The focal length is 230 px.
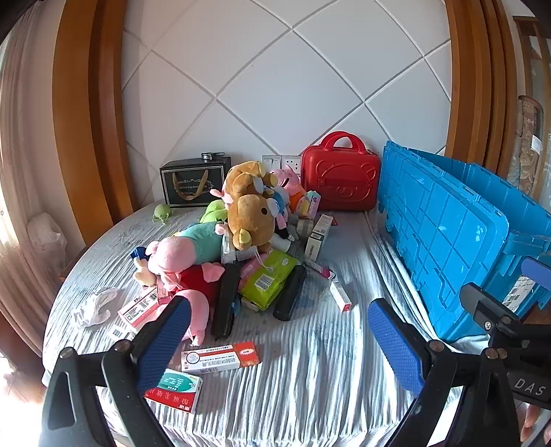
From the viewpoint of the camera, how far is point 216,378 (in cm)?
30.5

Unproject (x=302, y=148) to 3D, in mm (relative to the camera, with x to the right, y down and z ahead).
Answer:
(107, -304, 874)

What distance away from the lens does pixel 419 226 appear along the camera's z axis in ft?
1.351

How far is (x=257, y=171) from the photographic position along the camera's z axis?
0.450 m

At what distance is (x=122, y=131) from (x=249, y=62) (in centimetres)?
60.1

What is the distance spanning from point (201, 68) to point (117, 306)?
2.821ft

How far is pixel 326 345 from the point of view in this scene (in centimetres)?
36.4

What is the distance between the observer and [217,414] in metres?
0.245

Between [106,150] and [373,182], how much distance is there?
42.88 inches

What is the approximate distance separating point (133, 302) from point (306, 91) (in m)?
0.876

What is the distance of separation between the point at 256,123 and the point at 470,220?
2.573 feet

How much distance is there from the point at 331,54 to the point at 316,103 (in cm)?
22.9

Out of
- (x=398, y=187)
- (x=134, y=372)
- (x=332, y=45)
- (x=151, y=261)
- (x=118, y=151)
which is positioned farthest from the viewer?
(x=118, y=151)

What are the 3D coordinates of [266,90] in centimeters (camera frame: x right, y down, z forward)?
(-3.4, -51.2, 75.6)

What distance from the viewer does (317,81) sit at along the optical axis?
0.737 meters

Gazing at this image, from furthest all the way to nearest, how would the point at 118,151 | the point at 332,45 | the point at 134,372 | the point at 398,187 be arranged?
the point at 118,151, the point at 332,45, the point at 398,187, the point at 134,372

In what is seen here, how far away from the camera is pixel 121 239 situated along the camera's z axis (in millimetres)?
664

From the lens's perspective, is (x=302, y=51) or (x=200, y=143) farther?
(x=200, y=143)

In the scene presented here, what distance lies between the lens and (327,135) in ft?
2.569

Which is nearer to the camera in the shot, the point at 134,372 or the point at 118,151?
the point at 134,372

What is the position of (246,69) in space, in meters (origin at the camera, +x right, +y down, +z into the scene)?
(-0.111, -0.591, 0.710)

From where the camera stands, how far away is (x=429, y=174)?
0.381 m

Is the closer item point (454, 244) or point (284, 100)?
point (454, 244)
